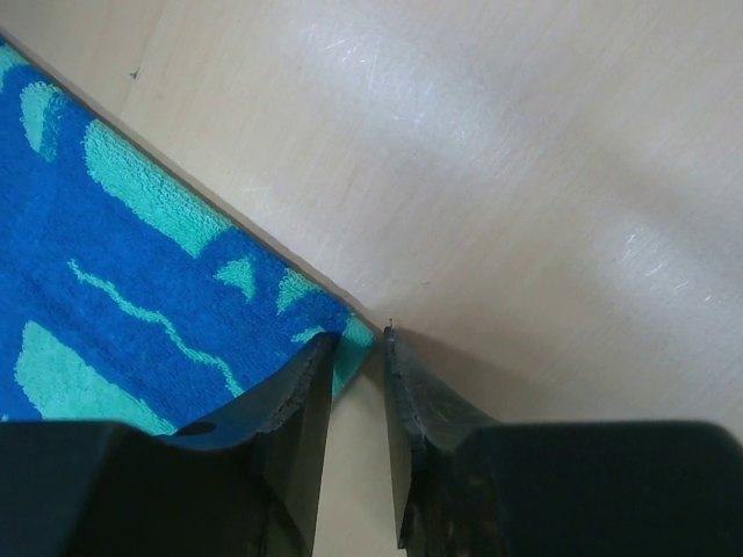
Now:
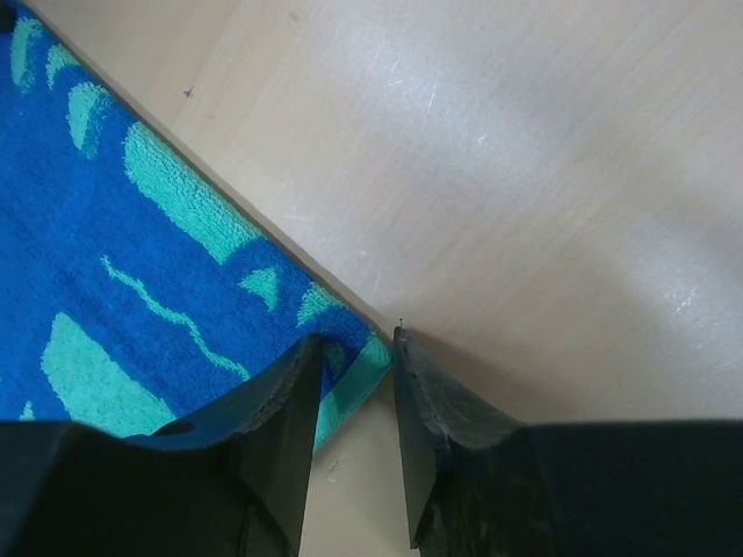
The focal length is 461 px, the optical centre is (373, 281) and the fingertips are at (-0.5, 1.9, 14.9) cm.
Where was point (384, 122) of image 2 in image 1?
[332, 83]
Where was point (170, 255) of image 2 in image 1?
[139, 254]
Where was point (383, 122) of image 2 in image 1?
[331, 83]
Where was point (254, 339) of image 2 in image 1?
[232, 331]
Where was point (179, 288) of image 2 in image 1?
[151, 286]
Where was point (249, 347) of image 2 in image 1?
[227, 340]
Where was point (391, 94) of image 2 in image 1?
[336, 54]
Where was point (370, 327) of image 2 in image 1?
[348, 309]
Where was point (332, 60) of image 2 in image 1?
[277, 29]
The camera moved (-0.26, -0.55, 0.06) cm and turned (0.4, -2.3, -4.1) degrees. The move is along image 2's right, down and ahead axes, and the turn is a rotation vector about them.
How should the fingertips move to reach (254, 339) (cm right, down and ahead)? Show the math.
Same point in image 1: (232, 331)
Lens distortion: small
With the camera's turn undone = (232, 331) rotated by (-0.4, 2.3, 4.1) degrees = (249, 324)
Parallax in y = 324 - 339 = -15 px
Pixels from centre = 324 - 281 = 43 px
Depth = (focal length * move down - pixels from centre * move ahead) / parallax = (461 * (-0.55) - 43 * 0.06) / (-15) = (-253.55 - 2.58) / (-15) = -256.13 / (-15) = 17.1 cm
Right of the camera = (x - centre x) * depth / focal length = (254 - 373) * 17.1 / 461 = -4.4 cm
Down from the camera = (y - centre y) * depth / focal length = (339 - 281) * 17.1 / 461 = 2.2 cm
Offset = (right, down, depth) - fingertips = (-4.4, 2.2, 17.1) - (-0.5, 1.9, 14.9) = (-3.9, 0.3, 2.2) cm
Between the fingers? maybe
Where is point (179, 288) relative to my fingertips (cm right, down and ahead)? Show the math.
Same point in image 1: (151, 286)
Lens distortion: small
With the camera's turn undone = (151, 286) rotated by (-0.4, 2.3, 4.1) degrees = (173, 274)
Parallax in y = 274 - 288 = -14 px
Pixels from centre = 274 - 281 = -7 px
Depth = (focal length * move down - pixels from centre * move ahead) / parallax = (461 * (-0.55) - (-7) * 0.06) / (-14) = (-253.55 - (-0.42)) / (-14) = -253.13 / (-14) = 18.1 cm
Right of the camera = (x - centre x) * depth / focal length = (179 - 373) * 18.1 / 461 = -7.6 cm
Down from the camera = (y - centre y) * depth / focal length = (288 - 281) * 18.1 / 461 = 0.3 cm
Offset = (right, down, depth) - fingertips = (-7.6, 0.3, 18.1) - (-0.5, 1.9, 14.9) = (-7.1, -1.6, 3.2) cm
Between the fingers? no
